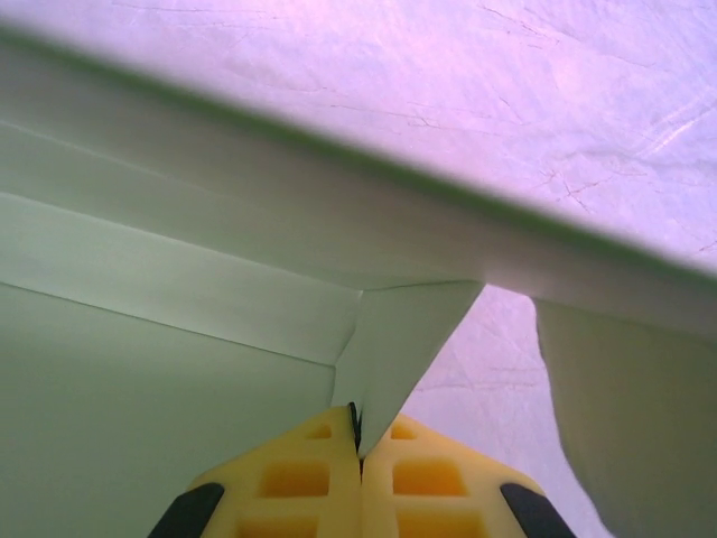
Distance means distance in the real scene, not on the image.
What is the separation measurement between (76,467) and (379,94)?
0.211m

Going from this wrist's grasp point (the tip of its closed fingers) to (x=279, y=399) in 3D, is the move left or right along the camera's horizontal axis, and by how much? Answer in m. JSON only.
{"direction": "left", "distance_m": 0.030}

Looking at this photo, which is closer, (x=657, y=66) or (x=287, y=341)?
(x=287, y=341)

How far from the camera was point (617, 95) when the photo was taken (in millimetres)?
276

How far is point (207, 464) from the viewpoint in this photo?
15.9 centimetres

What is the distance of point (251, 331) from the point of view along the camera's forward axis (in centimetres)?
17.7

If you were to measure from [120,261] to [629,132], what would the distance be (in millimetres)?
288

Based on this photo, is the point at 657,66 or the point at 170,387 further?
the point at 657,66

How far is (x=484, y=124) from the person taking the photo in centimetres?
24.1

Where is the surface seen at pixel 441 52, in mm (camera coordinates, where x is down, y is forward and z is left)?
(-127, 255, -52)

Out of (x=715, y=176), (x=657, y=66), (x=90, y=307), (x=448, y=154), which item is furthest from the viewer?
(x=657, y=66)

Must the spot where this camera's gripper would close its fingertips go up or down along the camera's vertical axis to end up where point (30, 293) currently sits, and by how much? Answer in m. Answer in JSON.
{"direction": "up", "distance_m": 0.027}

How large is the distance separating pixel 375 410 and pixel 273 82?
18.9 centimetres

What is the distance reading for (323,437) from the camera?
0.079m

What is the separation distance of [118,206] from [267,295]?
0.236 feet

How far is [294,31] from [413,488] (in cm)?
23.5

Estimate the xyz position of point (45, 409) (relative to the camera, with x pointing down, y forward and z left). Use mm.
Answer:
(49, 154, 109)

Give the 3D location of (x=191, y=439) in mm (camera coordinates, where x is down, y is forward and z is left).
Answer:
(62, 160, 60)

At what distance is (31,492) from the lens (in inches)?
5.69

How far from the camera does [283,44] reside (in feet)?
0.756

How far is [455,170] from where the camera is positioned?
0.226 metres

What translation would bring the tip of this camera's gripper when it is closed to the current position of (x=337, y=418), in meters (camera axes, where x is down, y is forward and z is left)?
(-0.007, -0.009, 0.004)

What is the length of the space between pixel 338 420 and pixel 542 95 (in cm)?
24.9

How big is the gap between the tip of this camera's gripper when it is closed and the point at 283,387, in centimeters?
8.5

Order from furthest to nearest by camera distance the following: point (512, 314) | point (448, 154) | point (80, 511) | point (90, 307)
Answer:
point (448, 154) → point (512, 314) → point (90, 307) → point (80, 511)

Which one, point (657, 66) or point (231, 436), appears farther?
point (657, 66)

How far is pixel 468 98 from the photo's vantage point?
0.246 meters
